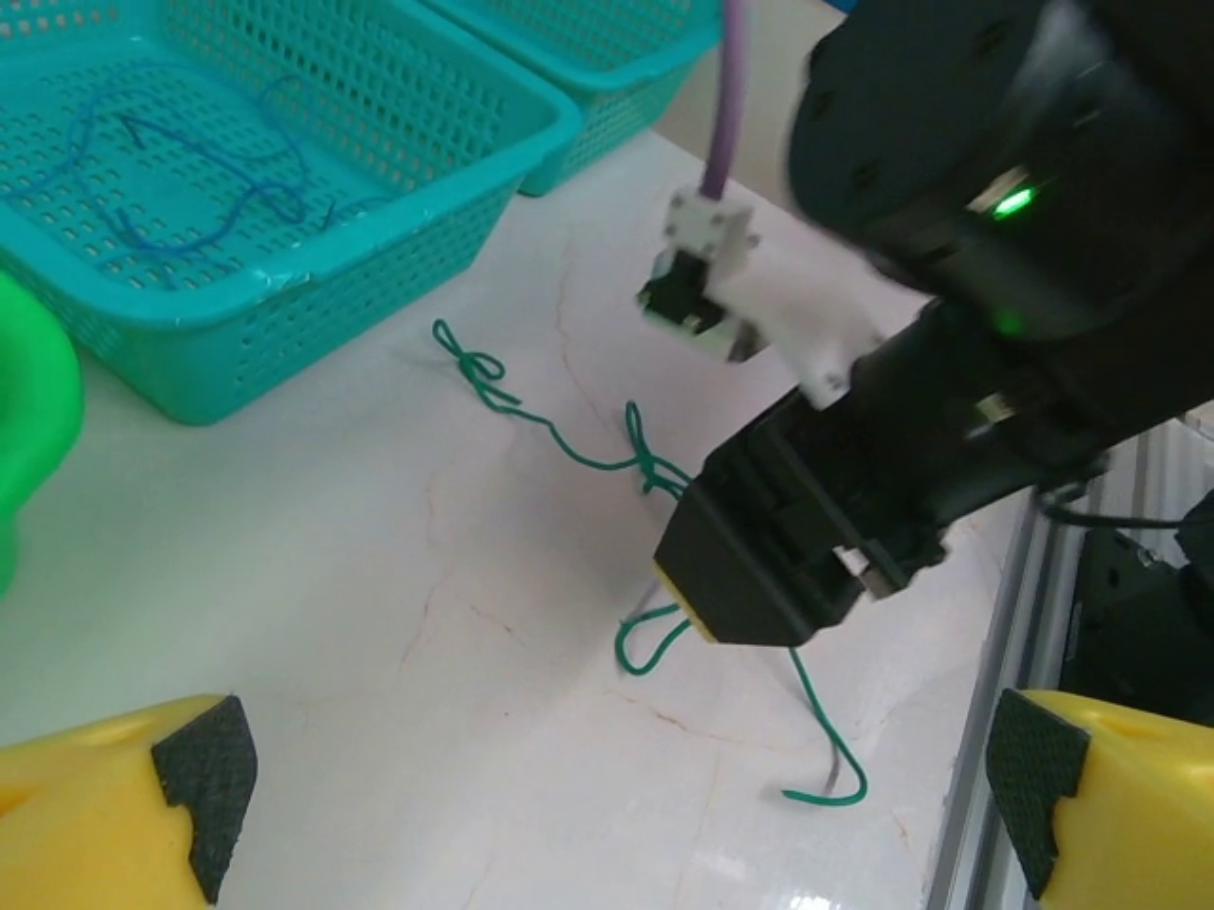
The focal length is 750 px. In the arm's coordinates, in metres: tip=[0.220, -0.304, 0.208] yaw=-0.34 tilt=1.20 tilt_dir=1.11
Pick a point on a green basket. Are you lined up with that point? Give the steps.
Green basket: at (40, 370)
Where the gripper would land, going straight down: below the image
Gap right in the image ≈ -0.143 m
Gap up in the image ≈ 0.120 m
Image right, in the arm's axes = (cos(yaw), sin(yaw)) = (cos(-0.34), sin(-0.34)) = (0.943, -0.333)
Image up, in the arm's axes = (-sin(yaw), cos(yaw)) = (0.333, 0.943)
Move = gap right · image right + gap up · image up = -0.143 · (0.943, -0.333) + 0.120 · (0.333, 0.943) = (-0.095, 0.161) m
Target = tip + move = (0.220, -0.304) + (-0.095, 0.161) = (0.125, -0.143) m
Length of the move = √((-0.095)² + 0.161²) = 0.187 m
Lined up (within 0.02 m)? 0.187 ≥ 0.02, so no
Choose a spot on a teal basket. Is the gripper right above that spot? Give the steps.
Teal basket: at (238, 179)
Where the gripper would land, going straight down: below the image
Gap right in the image ≈ -0.174 m
Gap up in the image ≈ 0.365 m
Image right, in the arm's axes = (cos(yaw), sin(yaw)) = (cos(-0.34), sin(-0.34)) = (0.943, -0.333)
Image up, in the arm's axes = (-sin(yaw), cos(yaw)) = (0.333, 0.943)
Move = gap right · image right + gap up · image up = -0.174 · (0.943, -0.333) + 0.365 · (0.333, 0.943) = (-0.043, 0.402) m
Target = tip + move = (0.220, -0.304) + (-0.043, 0.402) = (0.177, 0.098) m
Length of the move = √((-0.043)² + 0.402²) = 0.404 m
Lined up (within 0.02 m)? 0.404 ≥ 0.02, so no
